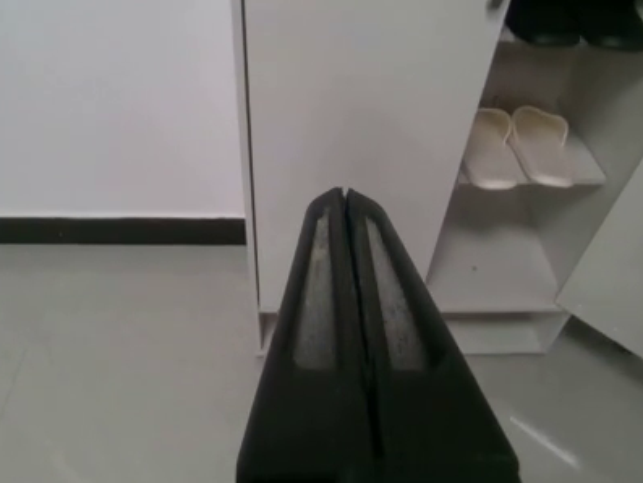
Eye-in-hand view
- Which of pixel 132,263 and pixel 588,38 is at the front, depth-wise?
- The closer one is pixel 588,38.
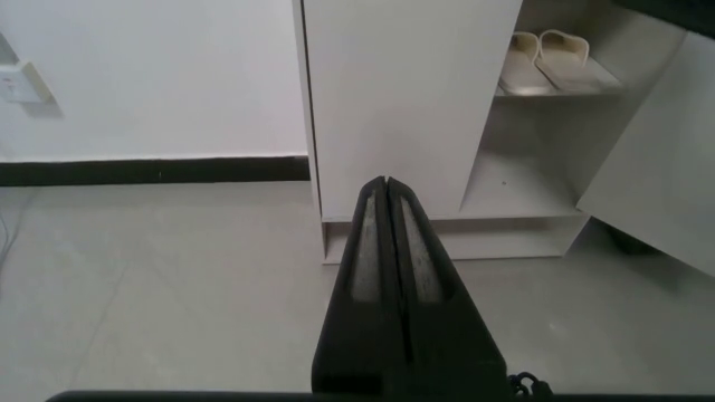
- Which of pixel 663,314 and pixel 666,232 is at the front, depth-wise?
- The closer one is pixel 666,232.
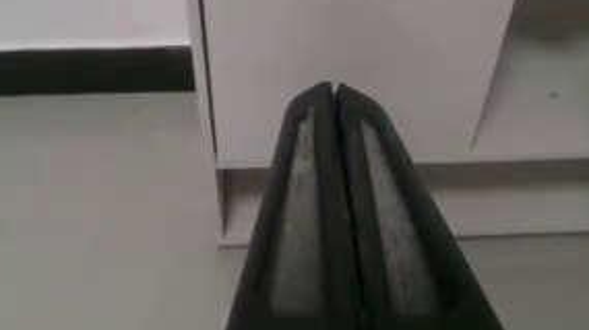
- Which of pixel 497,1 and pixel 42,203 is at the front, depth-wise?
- The closer one is pixel 497,1.
